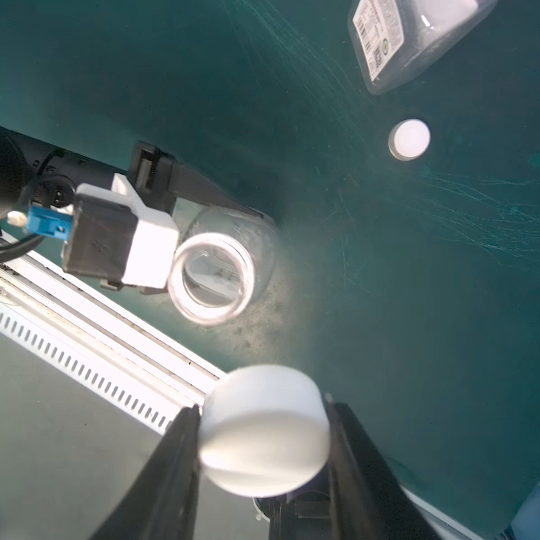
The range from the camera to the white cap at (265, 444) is 8 centimeters.
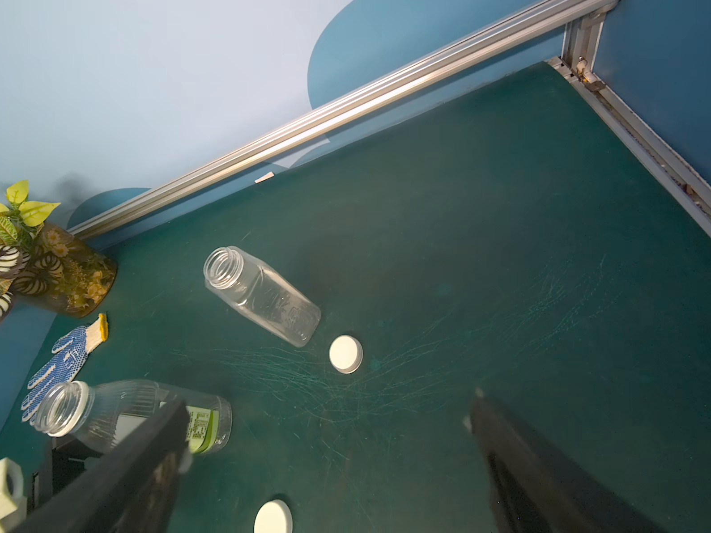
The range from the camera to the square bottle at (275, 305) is 34 centimeters.
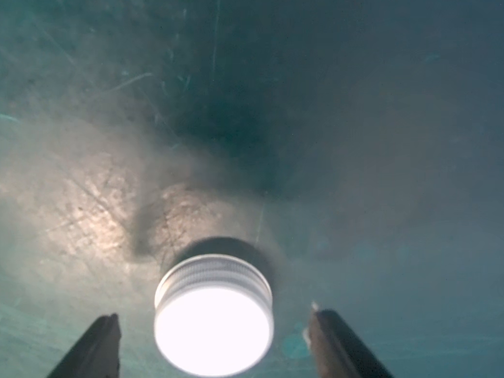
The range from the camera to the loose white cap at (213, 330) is 10 centimeters.
